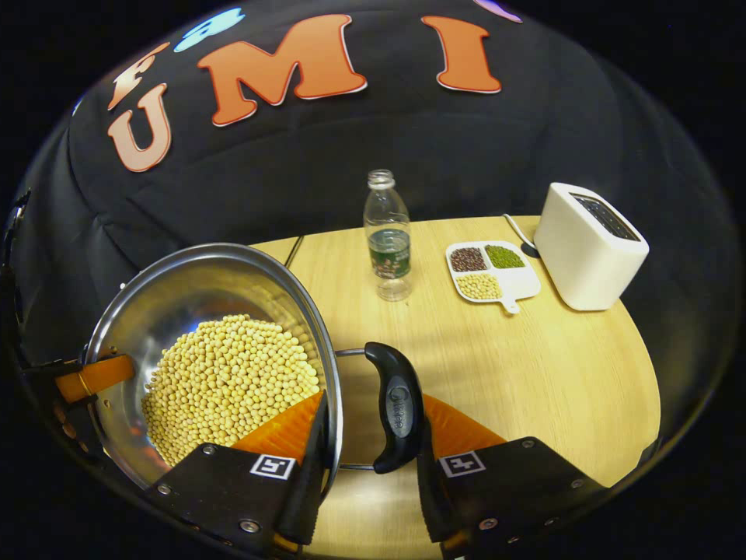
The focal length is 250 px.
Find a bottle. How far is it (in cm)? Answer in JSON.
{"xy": [384, 216], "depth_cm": 32.4}
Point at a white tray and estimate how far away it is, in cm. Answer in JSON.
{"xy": [519, 282], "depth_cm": 38.9}
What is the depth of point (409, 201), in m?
0.644
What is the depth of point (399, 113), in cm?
44.9
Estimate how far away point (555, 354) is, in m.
0.285
